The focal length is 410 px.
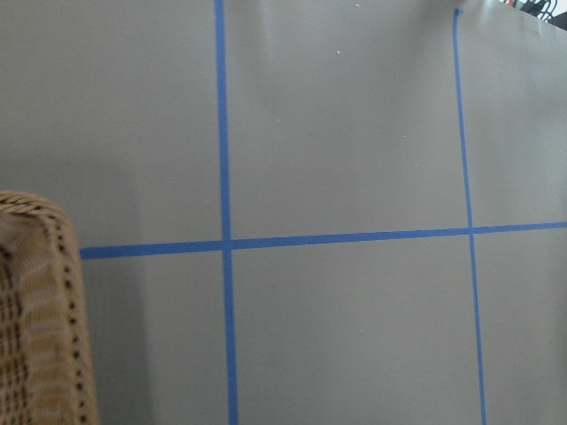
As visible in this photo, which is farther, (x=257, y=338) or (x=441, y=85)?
(x=441, y=85)

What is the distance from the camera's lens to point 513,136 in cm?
71.6

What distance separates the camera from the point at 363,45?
538 mm

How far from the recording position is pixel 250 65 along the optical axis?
447 mm

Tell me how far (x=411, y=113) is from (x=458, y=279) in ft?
0.818

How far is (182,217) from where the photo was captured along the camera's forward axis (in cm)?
39.2

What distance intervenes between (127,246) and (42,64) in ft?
0.550

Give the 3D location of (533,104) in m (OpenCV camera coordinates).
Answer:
(0.467, -0.206, 0.765)

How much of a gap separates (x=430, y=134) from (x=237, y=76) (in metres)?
0.307

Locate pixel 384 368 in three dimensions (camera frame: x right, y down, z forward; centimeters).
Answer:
(12.4, 19.1, 50.7)

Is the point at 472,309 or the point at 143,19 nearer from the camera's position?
the point at 143,19

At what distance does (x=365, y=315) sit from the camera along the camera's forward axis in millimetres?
500

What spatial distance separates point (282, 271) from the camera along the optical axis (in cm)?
44.5

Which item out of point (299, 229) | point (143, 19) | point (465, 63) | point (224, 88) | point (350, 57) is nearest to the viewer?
point (143, 19)

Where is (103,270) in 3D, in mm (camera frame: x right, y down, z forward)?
(-154, 48, 352)

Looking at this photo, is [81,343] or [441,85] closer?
[81,343]

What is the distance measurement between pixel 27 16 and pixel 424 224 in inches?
19.83

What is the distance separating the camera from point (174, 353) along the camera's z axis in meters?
0.376

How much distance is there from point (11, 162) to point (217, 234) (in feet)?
0.600

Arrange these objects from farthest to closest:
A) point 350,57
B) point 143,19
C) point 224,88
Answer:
point 350,57
point 224,88
point 143,19

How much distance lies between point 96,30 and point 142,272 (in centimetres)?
22.0

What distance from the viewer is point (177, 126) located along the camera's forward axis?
398 mm

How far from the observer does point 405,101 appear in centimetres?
57.3
